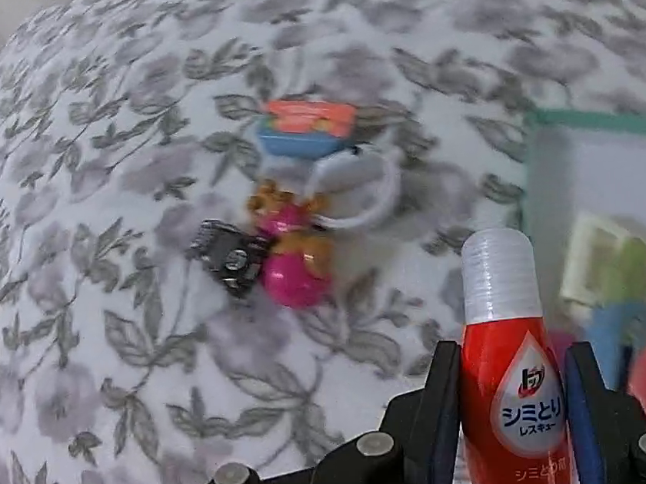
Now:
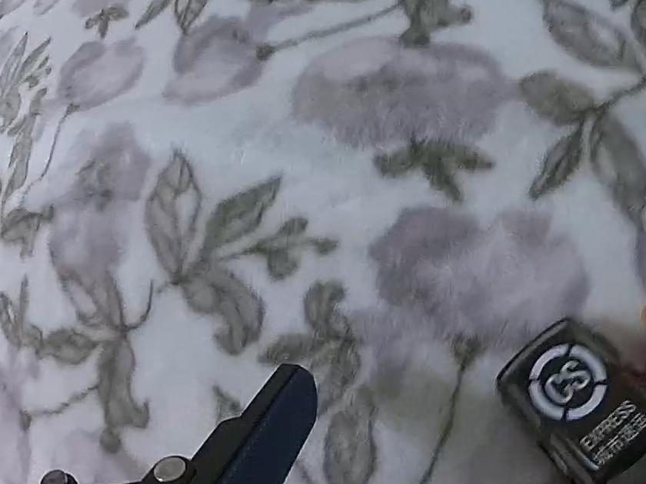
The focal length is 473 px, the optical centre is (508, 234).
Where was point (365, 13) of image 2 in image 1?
[146, 137]
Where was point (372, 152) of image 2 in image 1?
[151, 193]
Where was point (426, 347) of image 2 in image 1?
[176, 258]
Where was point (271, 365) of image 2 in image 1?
[123, 290]
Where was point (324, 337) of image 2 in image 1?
[140, 270]
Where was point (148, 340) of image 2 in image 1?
[77, 304]
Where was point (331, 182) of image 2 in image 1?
[139, 211]
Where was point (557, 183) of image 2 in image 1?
[221, 176]
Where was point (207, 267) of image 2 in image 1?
[97, 262]
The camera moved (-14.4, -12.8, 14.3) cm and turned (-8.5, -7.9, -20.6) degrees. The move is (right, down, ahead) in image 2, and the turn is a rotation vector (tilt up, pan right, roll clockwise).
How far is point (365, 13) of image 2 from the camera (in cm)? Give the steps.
Same point in image 1: (146, 137)
Lens distortion: too large to triangulate
Depth ≈ 16.8 cm
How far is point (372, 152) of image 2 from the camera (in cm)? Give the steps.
Same point in image 1: (151, 193)
Lens distortion: too large to triangulate
Depth ≈ 15.0 cm
